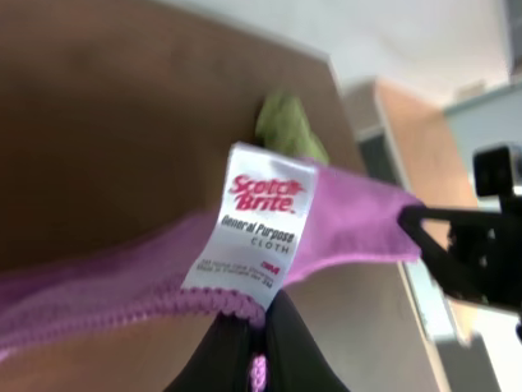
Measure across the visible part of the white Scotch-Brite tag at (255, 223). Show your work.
Real span: about 3.1 cm
Opposite edges: (231, 289), (280, 156)
Span in the image = sqrt((280 - 231)^2 + (289 - 156)^2) = 142 px
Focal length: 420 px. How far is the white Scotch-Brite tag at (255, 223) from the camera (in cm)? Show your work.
Depth = focal length * real span / span in the image = 420 * 3.1 / 142 = 9.2 cm
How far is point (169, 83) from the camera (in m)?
0.469
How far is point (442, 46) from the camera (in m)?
1.182
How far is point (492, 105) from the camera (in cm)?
273.6
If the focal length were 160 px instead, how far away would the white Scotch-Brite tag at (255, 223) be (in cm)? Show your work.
Depth = focal length * real span / span in the image = 160 * 3.1 / 142 = 3.5 cm
